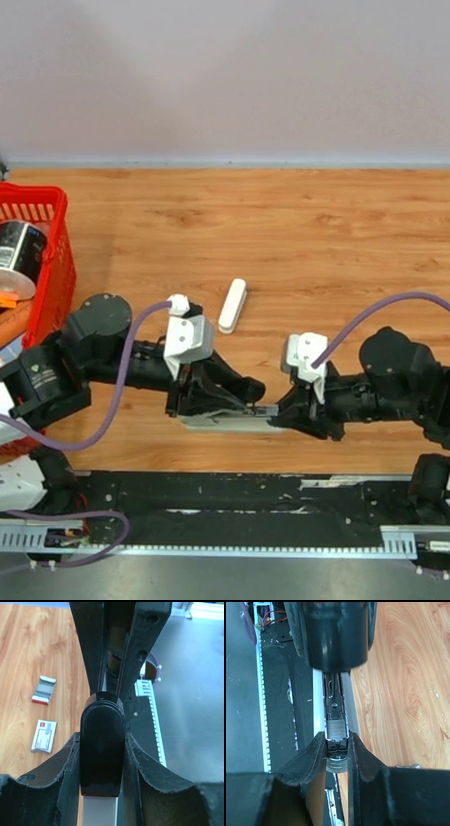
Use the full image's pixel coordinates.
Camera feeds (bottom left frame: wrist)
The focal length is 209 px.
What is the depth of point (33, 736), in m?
0.432
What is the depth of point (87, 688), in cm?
50.7
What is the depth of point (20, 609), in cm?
61.9
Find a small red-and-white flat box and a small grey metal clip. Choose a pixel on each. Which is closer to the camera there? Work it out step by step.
Small red-and-white flat box: pixel (44, 736), depth ≈ 42.3 cm
Small grey metal clip: pixel (44, 689), depth ≈ 48.4 cm
Comparison: 42.3 < 48.4
Closer: small red-and-white flat box
